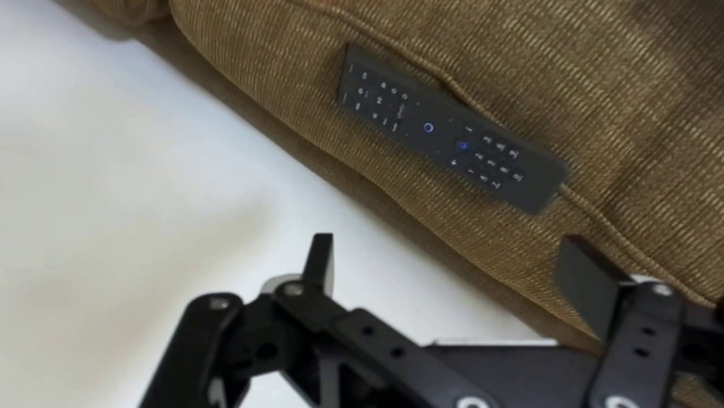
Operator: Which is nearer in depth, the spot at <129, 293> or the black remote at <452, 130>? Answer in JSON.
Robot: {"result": "black remote at <452, 130>"}
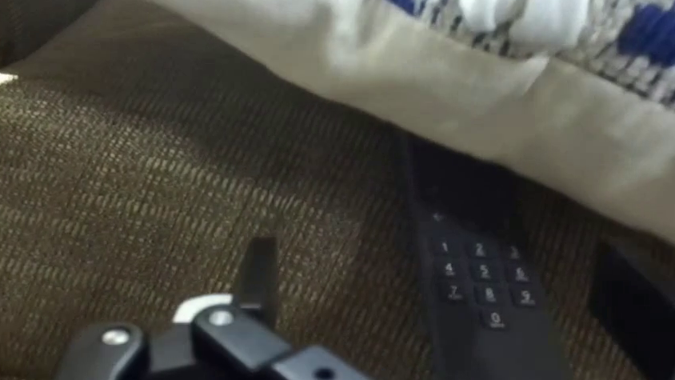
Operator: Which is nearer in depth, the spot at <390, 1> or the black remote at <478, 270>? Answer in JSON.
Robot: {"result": "spot at <390, 1>"}
